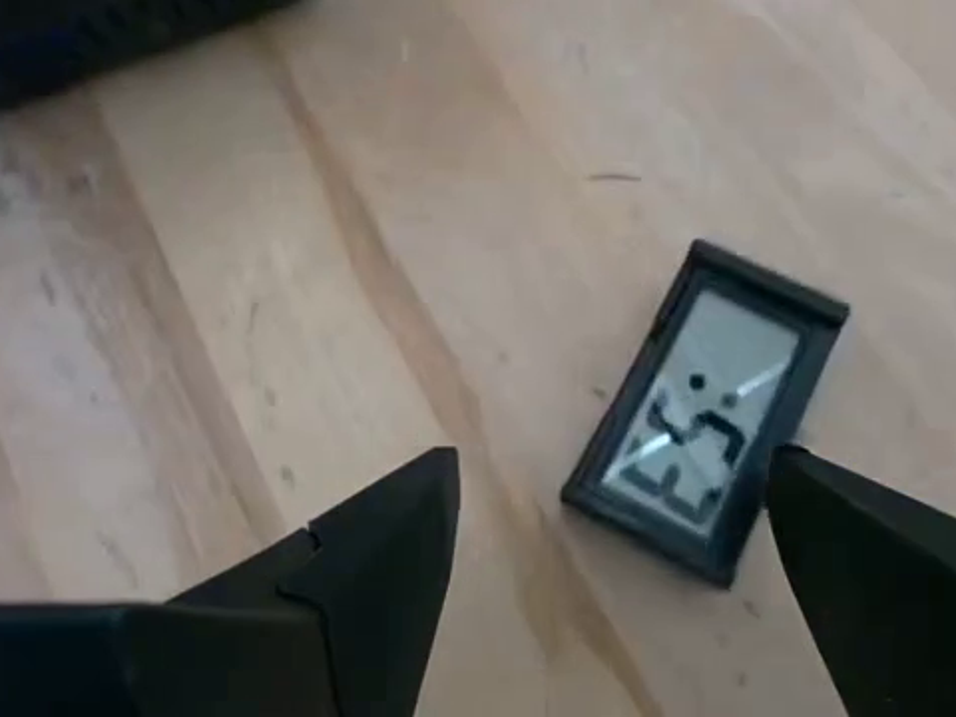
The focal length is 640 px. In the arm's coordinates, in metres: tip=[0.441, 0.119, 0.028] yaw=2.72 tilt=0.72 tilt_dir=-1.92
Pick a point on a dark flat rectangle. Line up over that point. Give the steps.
Dark flat rectangle: at (710, 415)
Going straight down, the gripper lands at: (609, 484)
Error right in the image: about 0.020 m
Error up in the image: about 0.013 m
Image right, in the arm's axes = (cos(yaw), sin(yaw)) = (cos(2.72), sin(2.72)) = (-0.912, 0.409)
Image up, in the arm's axes = (-sin(yaw), cos(yaw)) = (-0.409, -0.912)
Move = error right * image right + error up * image up = 0.020 * (-0.912, 0.409) + 0.013 * (-0.409, -0.912) = (-0.024, -0.004) m
New position = tip + move = (0.441, 0.119) + (-0.024, -0.004) = (0.417, 0.115) m
Distance to move = sqrt((-0.024)^2 + (-0.004)^2) = 0.024 m
Already lined up (within 0.02 m)? 0.024 >= 0.02, so no
